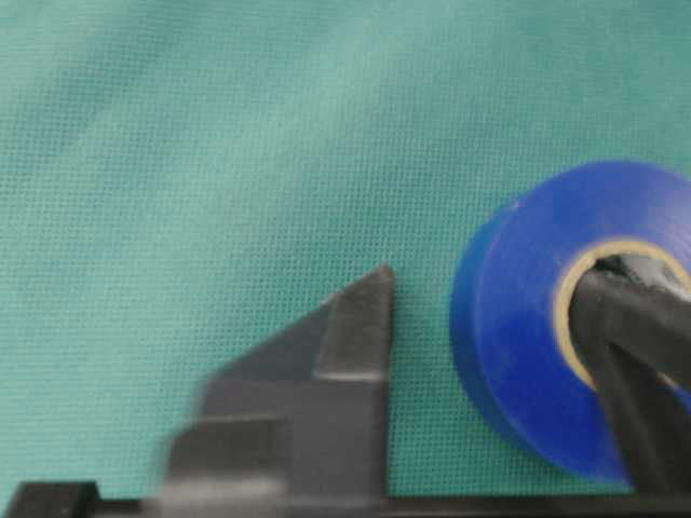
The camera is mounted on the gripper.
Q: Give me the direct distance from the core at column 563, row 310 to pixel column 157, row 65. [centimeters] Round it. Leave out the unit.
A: 11
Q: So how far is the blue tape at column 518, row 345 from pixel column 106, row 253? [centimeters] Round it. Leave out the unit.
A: 9
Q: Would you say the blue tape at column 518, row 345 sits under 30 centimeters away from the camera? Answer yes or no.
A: yes
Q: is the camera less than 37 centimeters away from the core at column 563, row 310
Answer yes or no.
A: yes
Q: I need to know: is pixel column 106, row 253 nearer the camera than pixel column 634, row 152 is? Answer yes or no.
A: yes
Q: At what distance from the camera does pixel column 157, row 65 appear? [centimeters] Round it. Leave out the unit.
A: 16
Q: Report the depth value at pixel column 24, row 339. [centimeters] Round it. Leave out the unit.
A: 15
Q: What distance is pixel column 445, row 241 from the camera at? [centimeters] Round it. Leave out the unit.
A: 17
